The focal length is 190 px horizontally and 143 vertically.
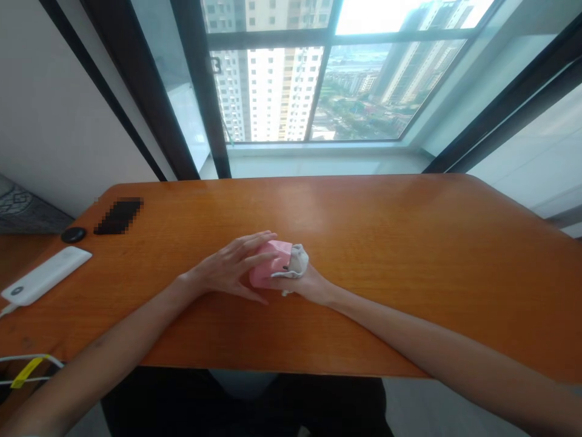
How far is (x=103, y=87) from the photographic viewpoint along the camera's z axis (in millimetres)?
332

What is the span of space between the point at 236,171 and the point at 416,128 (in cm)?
186.4

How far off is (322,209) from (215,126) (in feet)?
1.587

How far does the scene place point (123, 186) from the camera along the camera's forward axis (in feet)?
1.853

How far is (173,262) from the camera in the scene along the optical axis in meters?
0.375

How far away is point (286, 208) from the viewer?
52.1cm

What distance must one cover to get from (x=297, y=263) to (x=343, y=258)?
0.552ft

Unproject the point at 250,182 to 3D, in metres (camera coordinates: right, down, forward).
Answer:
(-0.140, -0.164, 0.628)

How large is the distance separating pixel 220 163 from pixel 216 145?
0.095 meters

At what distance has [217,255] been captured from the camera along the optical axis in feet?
1.049

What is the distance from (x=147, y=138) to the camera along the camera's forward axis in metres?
0.480

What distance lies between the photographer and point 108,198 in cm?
50.0

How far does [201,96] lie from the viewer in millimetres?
487

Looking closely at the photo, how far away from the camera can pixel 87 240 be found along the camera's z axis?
387 mm

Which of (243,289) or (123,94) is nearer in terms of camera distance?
(243,289)

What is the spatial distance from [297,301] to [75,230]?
61.3 cm

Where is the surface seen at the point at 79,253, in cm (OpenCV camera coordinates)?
(-48.6, 10.8, 34.4)

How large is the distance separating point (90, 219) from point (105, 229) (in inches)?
3.28

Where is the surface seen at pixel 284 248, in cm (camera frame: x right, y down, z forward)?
(-1.4, 6.6, 31.8)
